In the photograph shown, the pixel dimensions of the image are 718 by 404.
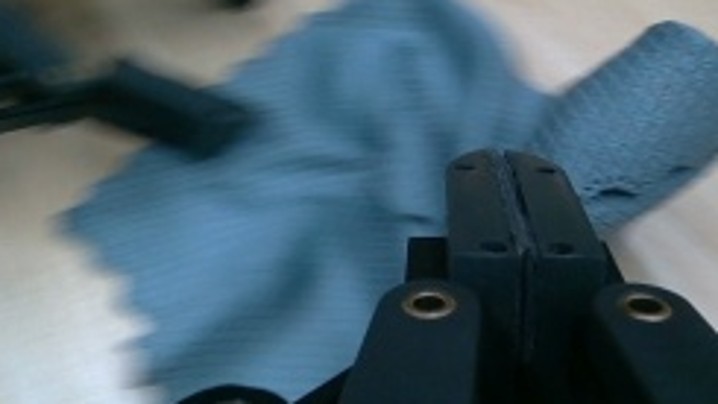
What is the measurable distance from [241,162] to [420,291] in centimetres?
12.6

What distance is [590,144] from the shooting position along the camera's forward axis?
0.483 ft

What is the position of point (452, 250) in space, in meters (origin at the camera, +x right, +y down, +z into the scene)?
(0.012, 0.006, 0.080)

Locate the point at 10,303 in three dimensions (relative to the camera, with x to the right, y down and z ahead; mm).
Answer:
(-89, 26, 178)

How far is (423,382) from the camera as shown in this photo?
6.0cm

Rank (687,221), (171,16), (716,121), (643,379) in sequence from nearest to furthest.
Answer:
1. (643,379)
2. (716,121)
3. (687,221)
4. (171,16)

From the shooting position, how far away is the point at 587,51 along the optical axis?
0.20 m

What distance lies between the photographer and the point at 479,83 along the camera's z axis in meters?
0.19

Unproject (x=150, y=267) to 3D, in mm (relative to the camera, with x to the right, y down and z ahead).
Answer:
(-54, 17, 179)

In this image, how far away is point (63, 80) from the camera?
6.14 inches

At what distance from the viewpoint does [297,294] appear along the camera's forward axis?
171 millimetres

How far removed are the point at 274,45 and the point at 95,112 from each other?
0.07 meters

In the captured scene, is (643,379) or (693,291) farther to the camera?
(693,291)

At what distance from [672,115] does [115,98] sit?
5.27 inches

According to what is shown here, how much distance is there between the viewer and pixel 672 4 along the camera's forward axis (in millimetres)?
208

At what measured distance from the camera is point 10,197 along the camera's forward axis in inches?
7.63

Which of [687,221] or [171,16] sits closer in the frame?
[687,221]

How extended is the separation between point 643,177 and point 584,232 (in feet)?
0.24

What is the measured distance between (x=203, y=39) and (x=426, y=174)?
0.300 ft

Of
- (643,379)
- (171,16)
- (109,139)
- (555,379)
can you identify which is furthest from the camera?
(171,16)

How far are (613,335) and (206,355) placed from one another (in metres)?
0.12

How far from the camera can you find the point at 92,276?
17.9cm

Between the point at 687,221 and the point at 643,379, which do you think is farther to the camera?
the point at 687,221
